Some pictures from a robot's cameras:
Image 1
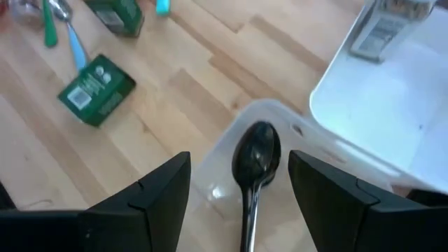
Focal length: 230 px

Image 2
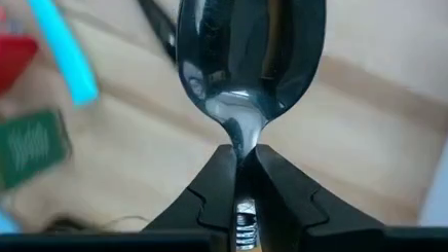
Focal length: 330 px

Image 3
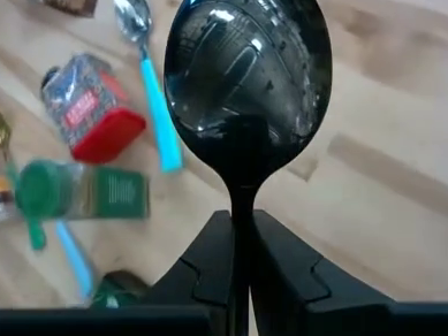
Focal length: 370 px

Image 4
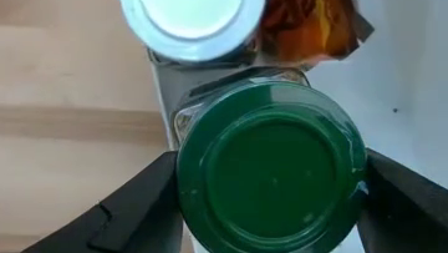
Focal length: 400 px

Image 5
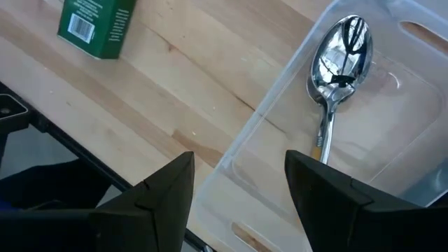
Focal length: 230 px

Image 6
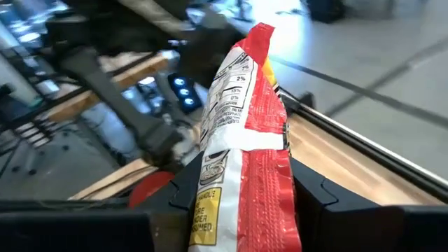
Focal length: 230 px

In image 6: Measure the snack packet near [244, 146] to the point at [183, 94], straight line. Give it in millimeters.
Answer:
Approx. 2263 millimetres
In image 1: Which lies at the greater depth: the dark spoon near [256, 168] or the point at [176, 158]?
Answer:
The dark spoon near [256, 168]
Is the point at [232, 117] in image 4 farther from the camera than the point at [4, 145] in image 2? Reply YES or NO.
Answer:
NO
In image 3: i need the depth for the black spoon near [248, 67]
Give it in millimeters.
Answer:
Approx. 90 millimetres
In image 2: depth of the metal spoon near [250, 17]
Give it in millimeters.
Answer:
Approx. 85 millimetres
